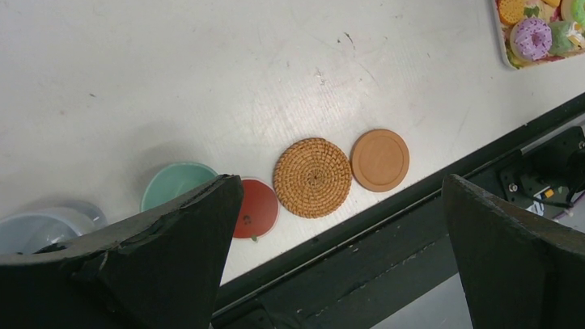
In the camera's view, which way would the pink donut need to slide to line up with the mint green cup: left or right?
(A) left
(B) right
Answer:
A
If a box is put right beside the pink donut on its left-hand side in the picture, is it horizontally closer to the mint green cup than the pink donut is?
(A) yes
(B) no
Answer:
A
